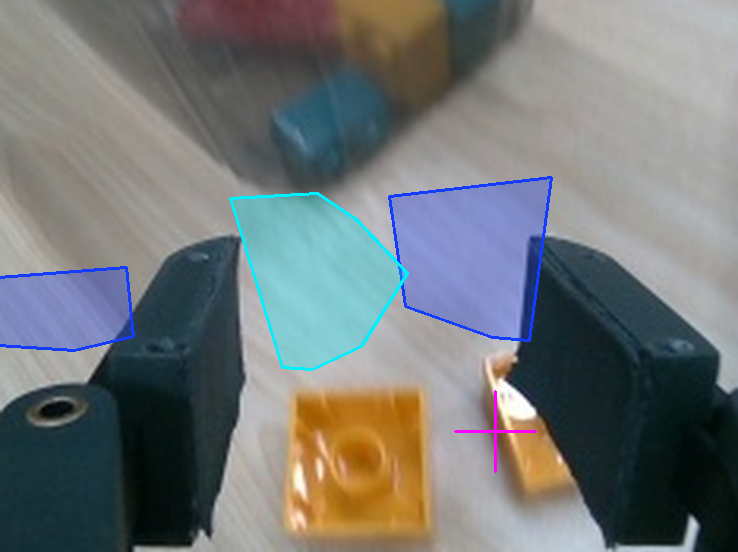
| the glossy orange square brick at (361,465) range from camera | 16.3 centimetres. |
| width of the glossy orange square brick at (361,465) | 3.3 centimetres. |
